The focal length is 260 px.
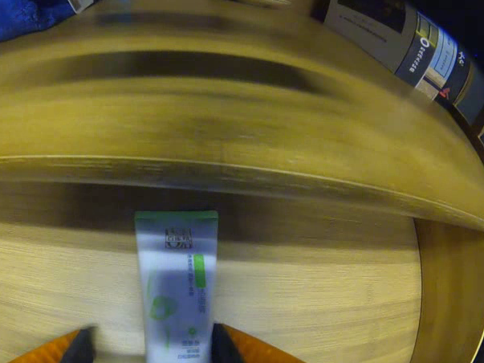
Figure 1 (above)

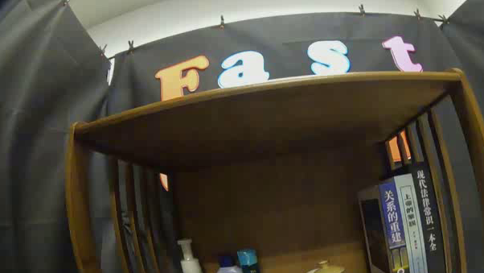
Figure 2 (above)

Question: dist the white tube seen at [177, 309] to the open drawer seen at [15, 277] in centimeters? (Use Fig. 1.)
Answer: 11.3 centimetres

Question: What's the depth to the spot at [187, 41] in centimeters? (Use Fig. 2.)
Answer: 143.5 centimetres

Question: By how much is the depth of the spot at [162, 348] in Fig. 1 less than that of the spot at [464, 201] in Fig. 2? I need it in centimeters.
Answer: 64.3 centimetres

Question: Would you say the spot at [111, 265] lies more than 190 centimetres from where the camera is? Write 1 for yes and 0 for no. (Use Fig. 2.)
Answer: 0

